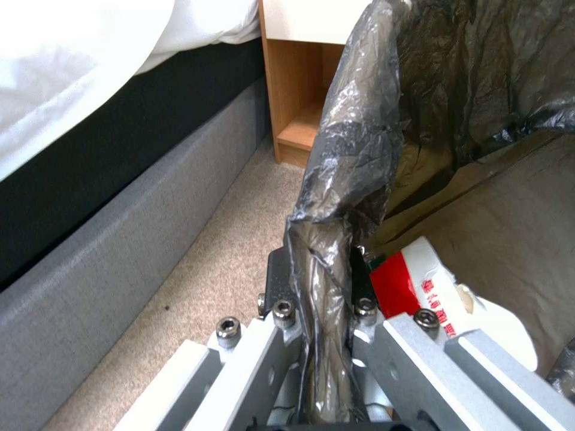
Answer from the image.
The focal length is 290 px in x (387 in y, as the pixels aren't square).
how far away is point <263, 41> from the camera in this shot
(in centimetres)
The camera is 62.2 centimetres from point <263, 41>.
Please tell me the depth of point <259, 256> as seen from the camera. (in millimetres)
Point <259, 256> sits about 596 millimetres away.
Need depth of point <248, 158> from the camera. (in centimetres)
Looks like 74.3 centimetres.
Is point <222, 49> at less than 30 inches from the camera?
yep
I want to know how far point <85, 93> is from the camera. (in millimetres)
309 millimetres from the camera.
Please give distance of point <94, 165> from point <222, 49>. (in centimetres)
approx 29.1 centimetres
